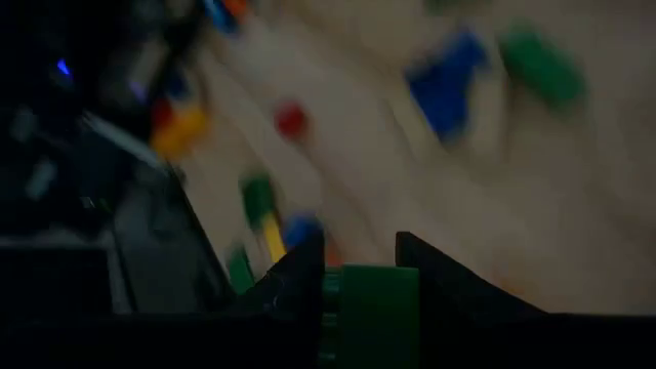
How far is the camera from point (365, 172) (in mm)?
340

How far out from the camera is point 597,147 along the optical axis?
227mm

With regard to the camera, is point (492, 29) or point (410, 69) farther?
point (410, 69)

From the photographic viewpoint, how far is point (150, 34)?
565mm

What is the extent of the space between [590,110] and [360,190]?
0.20m

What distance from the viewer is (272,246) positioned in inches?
14.25

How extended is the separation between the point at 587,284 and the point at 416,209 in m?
0.13

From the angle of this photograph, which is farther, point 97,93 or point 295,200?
point 97,93

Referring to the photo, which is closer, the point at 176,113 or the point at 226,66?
the point at 226,66

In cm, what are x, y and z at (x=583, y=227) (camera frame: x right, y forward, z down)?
(17.2, 22.5, 2.8)

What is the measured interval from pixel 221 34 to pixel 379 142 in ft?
1.27

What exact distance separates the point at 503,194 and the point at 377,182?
0.372ft

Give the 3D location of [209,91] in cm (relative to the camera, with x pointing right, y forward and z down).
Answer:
(-20.1, 55.1, -15.6)

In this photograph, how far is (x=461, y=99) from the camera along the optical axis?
10.64 inches

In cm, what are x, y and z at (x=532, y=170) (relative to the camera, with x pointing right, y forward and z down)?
(15.1, 24.9, -1.1)

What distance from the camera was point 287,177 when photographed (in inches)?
16.01

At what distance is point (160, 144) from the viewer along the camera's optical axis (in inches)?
23.10

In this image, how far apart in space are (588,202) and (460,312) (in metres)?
0.22

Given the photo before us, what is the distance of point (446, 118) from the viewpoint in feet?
0.90

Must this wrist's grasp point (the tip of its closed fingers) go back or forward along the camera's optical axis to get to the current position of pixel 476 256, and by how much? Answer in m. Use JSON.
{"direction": "forward", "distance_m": 0.154}

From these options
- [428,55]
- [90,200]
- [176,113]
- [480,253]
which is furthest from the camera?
[90,200]

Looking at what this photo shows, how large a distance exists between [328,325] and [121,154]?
2.422 ft

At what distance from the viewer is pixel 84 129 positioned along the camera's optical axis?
23.63 inches

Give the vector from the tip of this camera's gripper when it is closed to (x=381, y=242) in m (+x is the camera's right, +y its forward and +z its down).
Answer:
(0.037, 0.207, 0.035)

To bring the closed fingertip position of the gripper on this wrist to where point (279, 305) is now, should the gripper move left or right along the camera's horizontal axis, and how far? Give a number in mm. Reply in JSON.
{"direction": "left", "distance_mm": 20}

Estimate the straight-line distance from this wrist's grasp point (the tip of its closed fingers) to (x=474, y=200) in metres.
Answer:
0.19

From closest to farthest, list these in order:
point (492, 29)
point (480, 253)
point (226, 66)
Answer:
point (480, 253)
point (492, 29)
point (226, 66)
